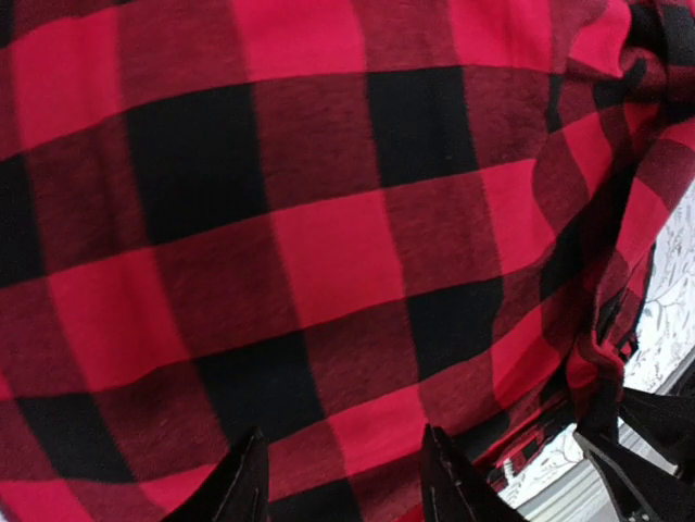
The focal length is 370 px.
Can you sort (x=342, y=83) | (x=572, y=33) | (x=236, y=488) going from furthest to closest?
(x=572, y=33) > (x=342, y=83) > (x=236, y=488)

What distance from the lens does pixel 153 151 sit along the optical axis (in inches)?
3.82

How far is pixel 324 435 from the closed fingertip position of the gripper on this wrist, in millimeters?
43

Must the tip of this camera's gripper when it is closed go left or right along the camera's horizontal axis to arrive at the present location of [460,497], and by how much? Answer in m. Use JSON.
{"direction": "right", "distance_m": 0.022}

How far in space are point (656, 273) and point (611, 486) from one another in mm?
182

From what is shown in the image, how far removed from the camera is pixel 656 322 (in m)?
0.24

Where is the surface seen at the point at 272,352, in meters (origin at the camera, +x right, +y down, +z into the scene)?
(-0.024, 0.033, 0.121)

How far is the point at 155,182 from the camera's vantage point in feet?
0.33

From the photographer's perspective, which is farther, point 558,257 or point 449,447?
point 558,257

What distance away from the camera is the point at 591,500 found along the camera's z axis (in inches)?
10.86

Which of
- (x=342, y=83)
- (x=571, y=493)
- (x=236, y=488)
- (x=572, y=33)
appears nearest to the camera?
(x=236, y=488)

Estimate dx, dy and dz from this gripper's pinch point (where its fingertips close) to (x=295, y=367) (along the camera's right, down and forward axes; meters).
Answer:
(-0.017, -0.013, 0.031)

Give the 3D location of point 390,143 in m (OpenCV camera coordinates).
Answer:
(0.016, -0.038, 0.120)

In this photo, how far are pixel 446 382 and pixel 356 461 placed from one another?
0.167 ft

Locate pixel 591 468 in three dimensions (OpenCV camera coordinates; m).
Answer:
(0.228, 0.196, 0.250)

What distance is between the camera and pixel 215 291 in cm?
11.1

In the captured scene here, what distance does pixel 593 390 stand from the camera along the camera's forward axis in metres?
0.16

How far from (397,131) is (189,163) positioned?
68 millimetres

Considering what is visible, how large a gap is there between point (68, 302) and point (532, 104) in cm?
19.0

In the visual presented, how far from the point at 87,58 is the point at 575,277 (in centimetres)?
23.3

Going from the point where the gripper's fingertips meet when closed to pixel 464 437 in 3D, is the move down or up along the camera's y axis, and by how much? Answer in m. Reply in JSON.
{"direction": "down", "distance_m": 0.034}

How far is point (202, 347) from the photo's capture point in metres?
0.11

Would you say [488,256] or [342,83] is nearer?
[342,83]

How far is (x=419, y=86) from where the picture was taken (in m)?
0.12

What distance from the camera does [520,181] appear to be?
14.0 cm

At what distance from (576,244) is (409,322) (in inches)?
4.12

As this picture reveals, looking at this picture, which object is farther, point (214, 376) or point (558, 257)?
point (558, 257)
